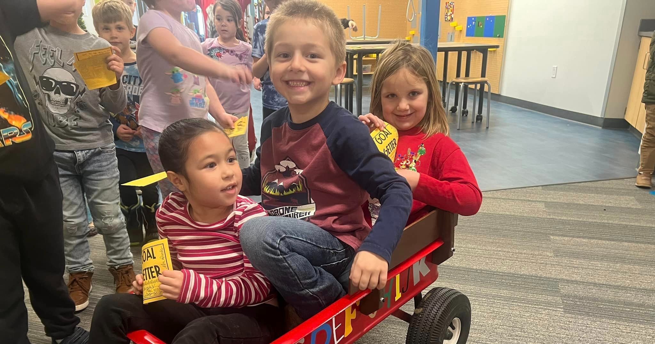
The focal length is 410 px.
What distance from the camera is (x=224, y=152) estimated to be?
1.03 m

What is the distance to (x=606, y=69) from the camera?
461 centimetres

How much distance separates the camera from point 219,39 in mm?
1679

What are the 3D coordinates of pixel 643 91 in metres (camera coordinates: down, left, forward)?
(-0.61, -2.37, 3.09)

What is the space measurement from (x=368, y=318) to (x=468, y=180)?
0.55m

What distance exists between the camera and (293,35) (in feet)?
3.43

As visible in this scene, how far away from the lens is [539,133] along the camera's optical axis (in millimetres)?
4586

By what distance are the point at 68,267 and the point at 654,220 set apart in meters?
3.19

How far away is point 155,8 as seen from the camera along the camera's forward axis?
1485mm

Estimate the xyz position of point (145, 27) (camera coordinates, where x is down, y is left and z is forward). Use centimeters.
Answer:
(-52, 66, 150)

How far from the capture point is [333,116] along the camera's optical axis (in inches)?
43.8

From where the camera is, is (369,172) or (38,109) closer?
(369,172)

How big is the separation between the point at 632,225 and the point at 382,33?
2.33 m

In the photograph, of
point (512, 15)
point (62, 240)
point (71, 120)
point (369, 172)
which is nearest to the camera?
point (369, 172)

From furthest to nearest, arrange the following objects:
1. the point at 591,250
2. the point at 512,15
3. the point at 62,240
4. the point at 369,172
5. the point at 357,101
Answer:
1. the point at 512,15
2. the point at 357,101
3. the point at 591,250
4. the point at 62,240
5. the point at 369,172

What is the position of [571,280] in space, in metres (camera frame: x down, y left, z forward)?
(0.51, -1.14, 1.93)

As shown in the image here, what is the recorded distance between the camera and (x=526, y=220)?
254 centimetres

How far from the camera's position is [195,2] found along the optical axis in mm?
1569

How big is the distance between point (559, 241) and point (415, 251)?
1544 millimetres

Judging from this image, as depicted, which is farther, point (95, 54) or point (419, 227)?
point (95, 54)

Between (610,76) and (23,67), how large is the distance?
17.3 feet

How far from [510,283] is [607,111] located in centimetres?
377

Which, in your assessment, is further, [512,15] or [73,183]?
[512,15]
